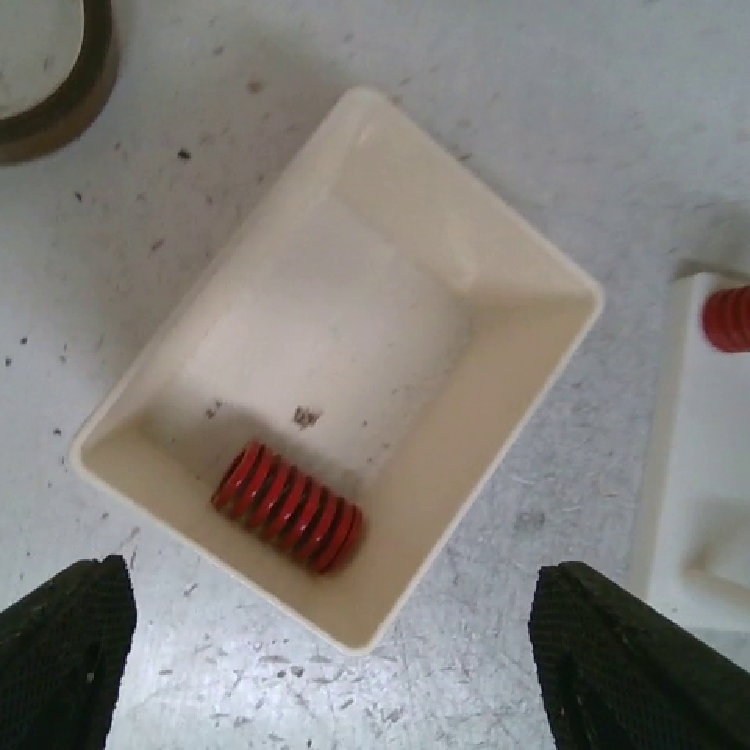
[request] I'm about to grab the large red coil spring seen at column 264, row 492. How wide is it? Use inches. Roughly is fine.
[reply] 1
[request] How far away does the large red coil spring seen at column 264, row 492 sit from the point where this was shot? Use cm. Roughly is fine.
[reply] 22
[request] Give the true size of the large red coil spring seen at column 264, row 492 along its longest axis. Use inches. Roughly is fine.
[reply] 2
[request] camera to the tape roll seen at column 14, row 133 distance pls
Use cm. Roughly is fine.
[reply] 21
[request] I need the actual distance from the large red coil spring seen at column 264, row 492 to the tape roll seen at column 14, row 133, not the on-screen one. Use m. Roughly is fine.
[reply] 0.15
